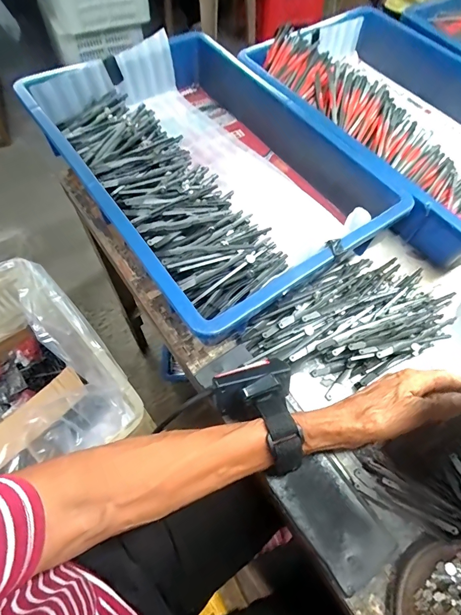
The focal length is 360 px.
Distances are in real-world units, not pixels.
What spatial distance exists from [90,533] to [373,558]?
218 millimetres

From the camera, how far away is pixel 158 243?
36.8 centimetres

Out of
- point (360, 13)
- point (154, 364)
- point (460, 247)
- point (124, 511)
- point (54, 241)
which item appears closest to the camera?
point (124, 511)

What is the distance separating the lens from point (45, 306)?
0.71 meters

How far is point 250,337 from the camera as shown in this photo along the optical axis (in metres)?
0.38

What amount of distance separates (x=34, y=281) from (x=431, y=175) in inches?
27.86

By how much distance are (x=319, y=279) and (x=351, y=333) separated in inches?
3.66

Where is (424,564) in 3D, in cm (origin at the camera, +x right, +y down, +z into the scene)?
(15.4, 20.5, 28.3)

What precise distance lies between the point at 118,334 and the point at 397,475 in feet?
2.84

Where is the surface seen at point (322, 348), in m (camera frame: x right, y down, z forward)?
(0.089, 0.040, 0.345)

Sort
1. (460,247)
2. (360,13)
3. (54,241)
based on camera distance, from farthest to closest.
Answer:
(54,241), (360,13), (460,247)

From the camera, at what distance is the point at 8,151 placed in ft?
3.97

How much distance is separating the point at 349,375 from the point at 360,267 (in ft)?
0.45

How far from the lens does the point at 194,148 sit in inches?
19.98

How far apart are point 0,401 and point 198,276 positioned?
0.67 meters

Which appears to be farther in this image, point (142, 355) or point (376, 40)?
point (142, 355)

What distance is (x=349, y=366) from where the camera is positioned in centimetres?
36.0

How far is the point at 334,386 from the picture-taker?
359 mm

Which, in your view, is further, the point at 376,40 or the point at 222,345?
the point at 376,40

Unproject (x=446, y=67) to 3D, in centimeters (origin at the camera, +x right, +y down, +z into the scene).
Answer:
(40.1, -44.7, 66.2)

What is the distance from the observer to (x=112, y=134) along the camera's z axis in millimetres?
418

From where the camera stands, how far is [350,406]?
0.28 metres

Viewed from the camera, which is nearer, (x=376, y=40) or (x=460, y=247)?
(x=460, y=247)
